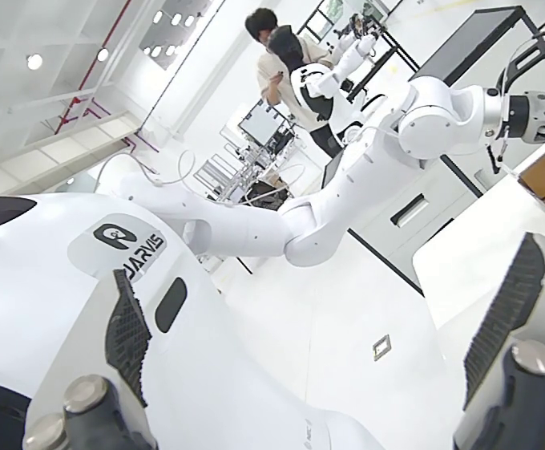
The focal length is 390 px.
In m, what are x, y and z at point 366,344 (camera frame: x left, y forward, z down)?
(-0.503, 2.108, 0.688)

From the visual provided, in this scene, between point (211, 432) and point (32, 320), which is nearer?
point (32, 320)

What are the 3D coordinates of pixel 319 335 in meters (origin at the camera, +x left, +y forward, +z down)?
(-0.288, 2.624, 0.779)

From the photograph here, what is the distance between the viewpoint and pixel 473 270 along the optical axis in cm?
68.6

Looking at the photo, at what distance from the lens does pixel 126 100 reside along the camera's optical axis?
622.3 centimetres

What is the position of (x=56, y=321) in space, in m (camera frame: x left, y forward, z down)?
(0.152, 0.287, 0.069)

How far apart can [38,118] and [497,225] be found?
5.958 meters

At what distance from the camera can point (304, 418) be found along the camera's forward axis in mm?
458

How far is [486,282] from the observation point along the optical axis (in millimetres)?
638

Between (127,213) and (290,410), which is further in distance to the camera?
(290,410)

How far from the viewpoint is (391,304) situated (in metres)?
2.185

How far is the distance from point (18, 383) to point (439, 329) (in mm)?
610

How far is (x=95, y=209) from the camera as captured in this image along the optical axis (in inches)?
14.99

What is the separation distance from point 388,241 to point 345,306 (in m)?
1.496

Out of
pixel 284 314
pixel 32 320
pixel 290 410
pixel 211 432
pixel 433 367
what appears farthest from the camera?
pixel 284 314

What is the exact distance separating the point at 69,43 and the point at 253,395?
576.4cm

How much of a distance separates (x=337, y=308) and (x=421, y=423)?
1304mm

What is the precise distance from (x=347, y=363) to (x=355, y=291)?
2.100 ft

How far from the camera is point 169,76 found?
19.466ft

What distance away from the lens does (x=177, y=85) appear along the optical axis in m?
5.839

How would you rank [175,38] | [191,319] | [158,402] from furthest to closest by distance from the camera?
[175,38] → [191,319] → [158,402]

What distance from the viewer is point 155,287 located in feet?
1.143

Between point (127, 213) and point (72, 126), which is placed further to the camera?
point (72, 126)
